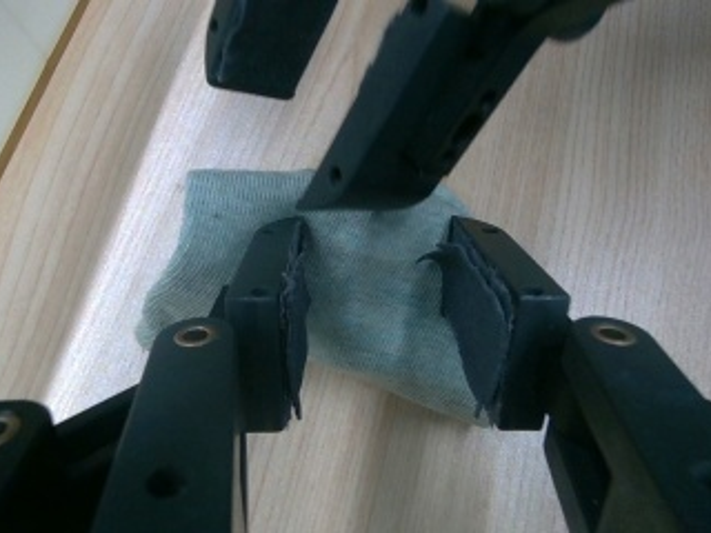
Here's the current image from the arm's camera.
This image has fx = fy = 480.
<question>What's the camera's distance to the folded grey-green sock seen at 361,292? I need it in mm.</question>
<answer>101 millimeters</answer>
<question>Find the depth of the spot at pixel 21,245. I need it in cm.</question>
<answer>14.1 centimeters</answer>
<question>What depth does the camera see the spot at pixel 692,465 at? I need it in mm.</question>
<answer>51 millimeters</answer>
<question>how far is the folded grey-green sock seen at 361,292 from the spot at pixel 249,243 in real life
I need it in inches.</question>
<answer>1.0 inches</answer>
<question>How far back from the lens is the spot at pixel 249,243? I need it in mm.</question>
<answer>88 millimeters</answer>
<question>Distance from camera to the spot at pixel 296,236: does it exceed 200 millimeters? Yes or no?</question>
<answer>no</answer>
